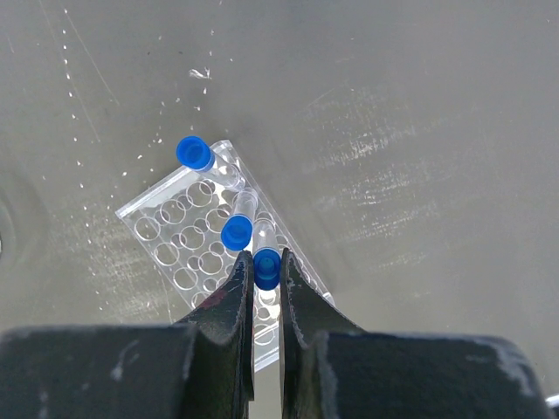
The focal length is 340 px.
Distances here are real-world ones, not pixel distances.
Question: Give me the direct distance from point x=153, y=29 to point x=176, y=308.
Answer: It comes to 0.187 meters.

Question: From the camera, how far is point x=55, y=298?
Answer: Point x=55, y=298 sits about 0.247 meters away.

Question: Which is closer to the camera if you compare point x=153, y=29 and point x=393, y=261?
Answer: It looks like point x=153, y=29 is nearer.

Question: Is point x=176, y=308 less than 0.43 meters from the camera?
Answer: Yes.

Question: How far does point x=323, y=217 lie from the point of view of this shot?
Answer: Maybe 0.234 meters.

Question: Where along the depth axis is point x=197, y=283, counting from the camera?
Answer: It's 0.243 meters away.

